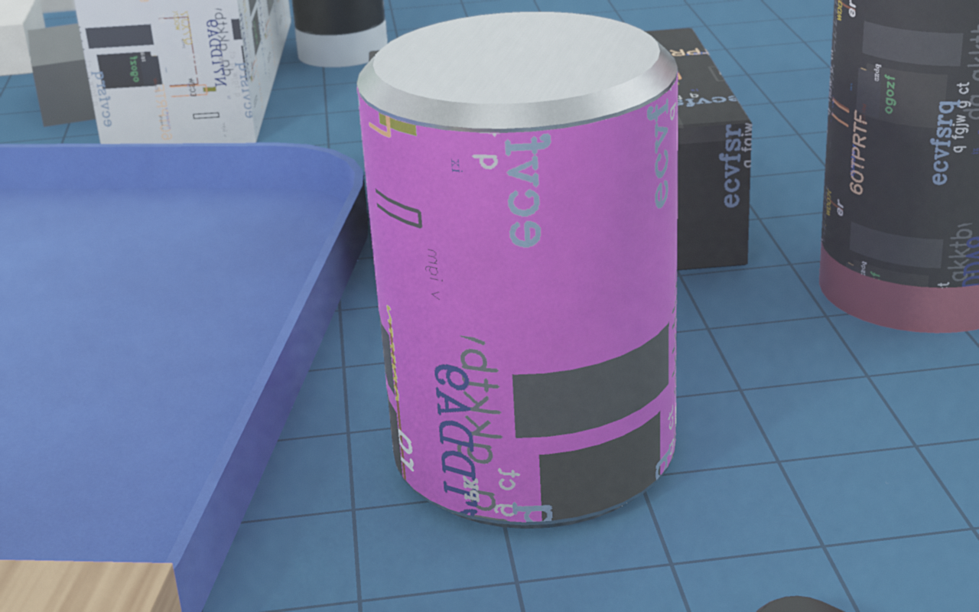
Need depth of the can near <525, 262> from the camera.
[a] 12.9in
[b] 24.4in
[a] 12.9in
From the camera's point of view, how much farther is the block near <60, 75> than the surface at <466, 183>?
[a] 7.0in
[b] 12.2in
[b] 12.2in
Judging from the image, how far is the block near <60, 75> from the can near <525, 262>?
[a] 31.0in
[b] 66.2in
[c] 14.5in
[c] 14.5in
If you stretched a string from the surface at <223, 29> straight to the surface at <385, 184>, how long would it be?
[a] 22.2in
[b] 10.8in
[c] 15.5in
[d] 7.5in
[b] 10.8in
